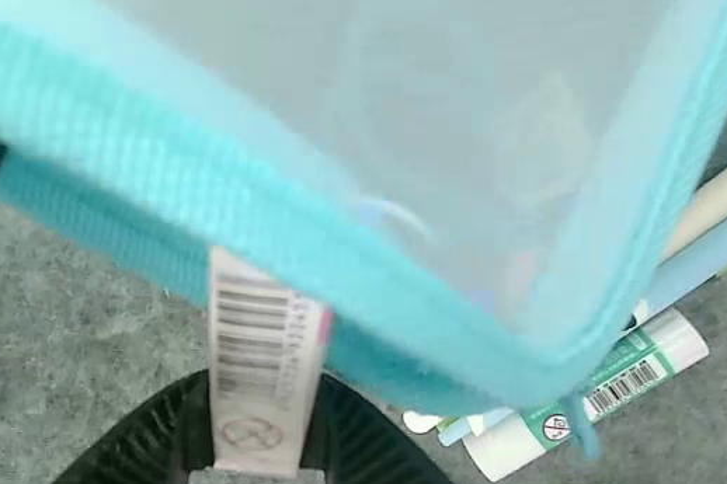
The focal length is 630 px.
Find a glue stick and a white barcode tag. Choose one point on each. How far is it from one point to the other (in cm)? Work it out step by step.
Glue stick: at (608, 390), depth ≈ 20.6 cm
White barcode tag: at (253, 340), depth ≈ 10.1 cm
Gap in the image plane ≈ 10.9 cm
Depth gap = 20.6 − 10.1 = 10.5 cm
Straight-line distance = √(gap in the image plane² + depth gap²) = √(10.9² + 10.5²) = 15.1 cm
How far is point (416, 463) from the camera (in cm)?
10.4
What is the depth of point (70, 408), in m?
0.23
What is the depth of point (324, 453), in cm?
11.7
